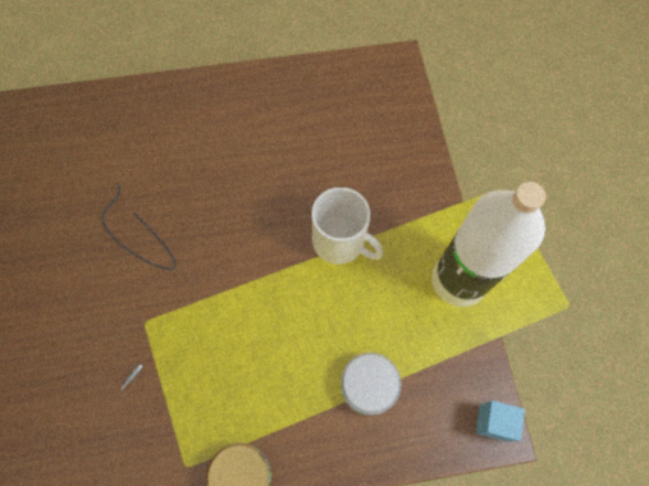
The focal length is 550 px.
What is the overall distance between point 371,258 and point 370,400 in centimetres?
21.0

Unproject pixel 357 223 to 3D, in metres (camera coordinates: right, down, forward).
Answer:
(0.054, -0.032, 0.890)

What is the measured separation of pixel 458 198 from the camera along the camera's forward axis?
36.36 inches

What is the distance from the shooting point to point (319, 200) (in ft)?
2.644

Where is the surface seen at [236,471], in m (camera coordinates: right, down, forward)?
(-0.117, 0.303, 0.739)

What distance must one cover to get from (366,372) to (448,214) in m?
0.302

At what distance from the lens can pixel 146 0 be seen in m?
1.867

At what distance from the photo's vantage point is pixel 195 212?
907mm

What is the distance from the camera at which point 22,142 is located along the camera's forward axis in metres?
0.948

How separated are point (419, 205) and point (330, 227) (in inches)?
6.05

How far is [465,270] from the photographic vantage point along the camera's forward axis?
0.728 m

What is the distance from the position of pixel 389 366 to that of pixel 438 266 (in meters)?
0.166

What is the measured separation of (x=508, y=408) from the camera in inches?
29.48

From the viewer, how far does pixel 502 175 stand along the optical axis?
64.99 inches

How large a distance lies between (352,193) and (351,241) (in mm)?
74

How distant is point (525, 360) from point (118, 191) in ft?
3.617

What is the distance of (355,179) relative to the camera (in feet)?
3.062

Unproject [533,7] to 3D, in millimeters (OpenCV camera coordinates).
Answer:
(721, -816, 1883)
